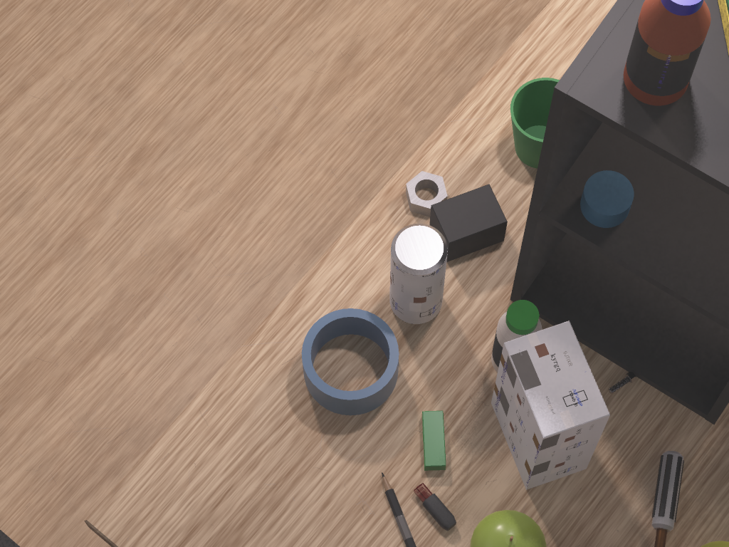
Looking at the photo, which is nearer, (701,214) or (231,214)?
(701,214)

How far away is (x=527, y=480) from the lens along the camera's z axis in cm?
150.1

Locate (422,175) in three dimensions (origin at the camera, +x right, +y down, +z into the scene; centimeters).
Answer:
(6.0, -10.1, 163.5)

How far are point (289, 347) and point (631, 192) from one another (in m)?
0.40

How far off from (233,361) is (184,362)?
0.88m

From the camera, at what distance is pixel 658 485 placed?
1511 mm

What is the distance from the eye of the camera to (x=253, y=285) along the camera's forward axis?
8.180 ft

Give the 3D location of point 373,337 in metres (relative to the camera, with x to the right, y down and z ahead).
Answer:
(0.009, 0.064, 1.577)

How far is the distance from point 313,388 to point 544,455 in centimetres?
24.1

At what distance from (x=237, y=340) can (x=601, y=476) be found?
1024mm

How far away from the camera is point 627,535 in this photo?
1.51m

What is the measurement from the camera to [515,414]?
4.785ft

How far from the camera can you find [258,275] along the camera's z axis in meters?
2.50

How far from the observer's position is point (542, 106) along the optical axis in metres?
1.65

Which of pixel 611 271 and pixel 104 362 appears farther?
pixel 104 362

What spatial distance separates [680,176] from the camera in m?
1.41

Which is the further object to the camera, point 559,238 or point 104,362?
point 104,362

